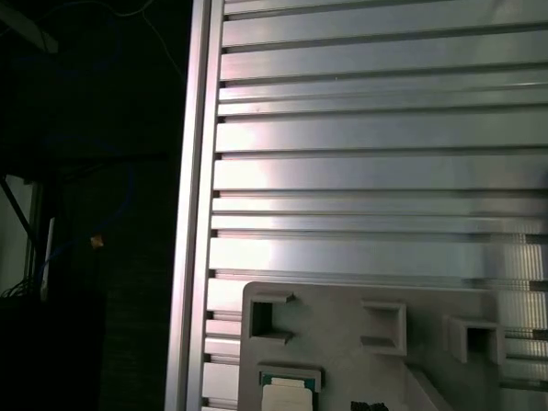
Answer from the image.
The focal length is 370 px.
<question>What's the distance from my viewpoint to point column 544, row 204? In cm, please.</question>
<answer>33.1 centimetres.</answer>
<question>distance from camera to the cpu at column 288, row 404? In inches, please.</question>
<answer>13.0 inches.</answer>
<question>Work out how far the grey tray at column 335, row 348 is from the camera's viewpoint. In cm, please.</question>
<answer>33.3 centimetres.</answer>
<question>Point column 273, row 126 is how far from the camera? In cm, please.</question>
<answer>35.0 centimetres.</answer>
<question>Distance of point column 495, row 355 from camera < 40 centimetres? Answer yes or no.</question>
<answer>Yes.</answer>
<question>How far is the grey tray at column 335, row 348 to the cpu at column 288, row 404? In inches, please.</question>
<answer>2.6 inches.</answer>
